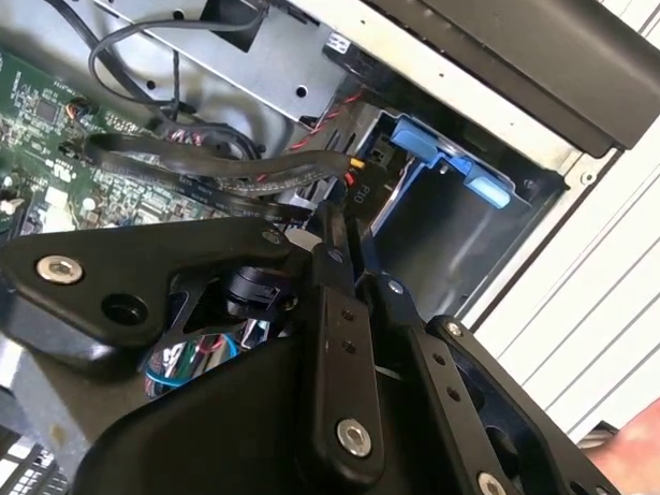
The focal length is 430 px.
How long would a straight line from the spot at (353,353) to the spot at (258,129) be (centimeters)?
roughly 23.3 centimeters
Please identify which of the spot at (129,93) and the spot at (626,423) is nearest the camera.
the spot at (129,93)
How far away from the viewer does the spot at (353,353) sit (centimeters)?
Looks like 8.5 centimeters.
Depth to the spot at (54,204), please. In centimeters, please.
The camera is 29.4 centimeters from the spot at (54,204).
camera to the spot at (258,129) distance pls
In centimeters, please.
Depth: 28.8 centimeters.
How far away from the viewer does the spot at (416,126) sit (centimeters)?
Roughly 14.9 centimeters.
